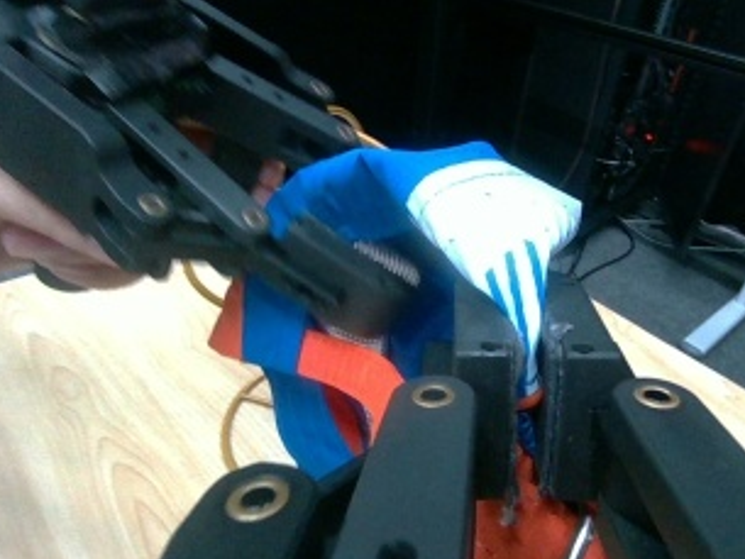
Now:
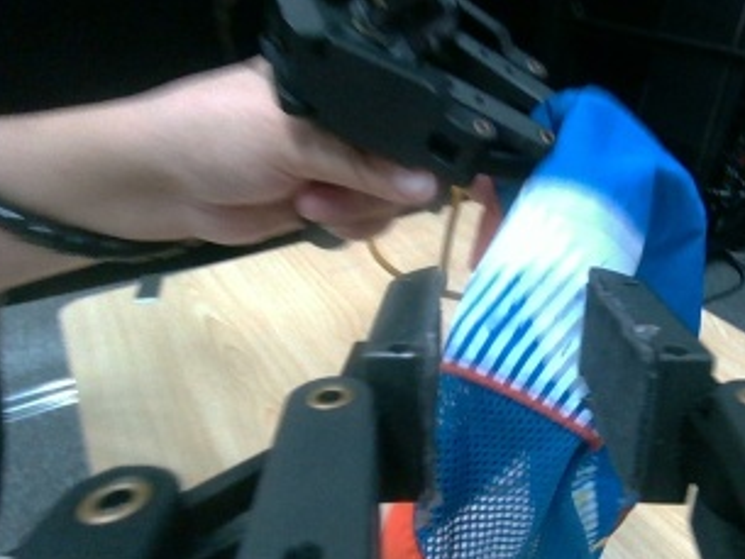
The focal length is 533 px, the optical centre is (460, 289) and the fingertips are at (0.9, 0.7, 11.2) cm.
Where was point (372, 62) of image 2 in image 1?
[26, 91]
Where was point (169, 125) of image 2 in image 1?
out of view
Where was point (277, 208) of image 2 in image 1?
out of view
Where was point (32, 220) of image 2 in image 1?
out of view
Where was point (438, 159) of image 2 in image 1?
[104, 232]
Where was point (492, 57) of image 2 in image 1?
[257, 83]
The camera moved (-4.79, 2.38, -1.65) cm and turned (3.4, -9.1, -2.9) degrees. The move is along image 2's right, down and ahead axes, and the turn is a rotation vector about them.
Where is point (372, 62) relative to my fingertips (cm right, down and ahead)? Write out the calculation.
Match in image 1: (26, 91)
Lens distortion: small
Corrected for the turn = (26, 91) rotated by (-3.4, 9.1, 2.9) degrees = (166, 127)
Disparity in x = 166 - 372 = -206 px
Pixels from centre = 166 - 460 = -294 px
Depth = (focal length * move right - pixels from centre * move ahead) / disparity = (533 * (-4.79) - (-294) * (-1.65)) / (-206) = (-2553.07 - 485.1) / (-206) = -3038.17 / (-206) = 14.7 cm
Right of the camera = (x - centre x) * depth / focal length = (372 - 460) * 14.7 / 533 = -2.4 cm
Down from the camera = (y - centre y) * depth / focal length = (62 - 289) * 14.7 / 533 = -6.3 cm
Offset = (right, down, depth) - fingertips = (-2.4, -6.3, 14.7) - (0.9, 0.7, 11.2) = (-3.3, -7.0, 3.5) cm
Between the fingers? no
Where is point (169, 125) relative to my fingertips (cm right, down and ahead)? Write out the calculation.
Match in image 1: out of view, so can't triangulate
Depth ≈ 17.1 cm
Right of the camera = (x - centre x) * depth / focal length = (169 - 460) * 17.1 / 533 = -9.3 cm
Down from the camera = (y - centre y) * depth / focal length = (125 - 289) * 17.1 / 533 = -5.3 cm
Offset = (right, down, depth) - fingertips = (-9.3, -5.3, 17.1) - (0.9, 0.7, 11.2) = (-10.2, -6.0, 5.9) cm
Between the fingers? no
